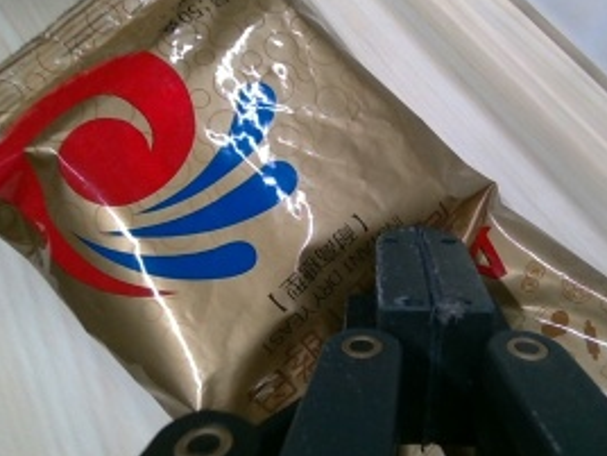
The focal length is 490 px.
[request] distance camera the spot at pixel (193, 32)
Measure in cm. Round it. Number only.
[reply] 10
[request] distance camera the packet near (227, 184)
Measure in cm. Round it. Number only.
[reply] 9
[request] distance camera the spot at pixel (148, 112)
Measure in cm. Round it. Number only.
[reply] 12
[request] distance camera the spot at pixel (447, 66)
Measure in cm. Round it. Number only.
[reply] 14
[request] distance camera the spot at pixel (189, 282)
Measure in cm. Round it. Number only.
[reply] 9
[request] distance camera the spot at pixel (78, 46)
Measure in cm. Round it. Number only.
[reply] 12
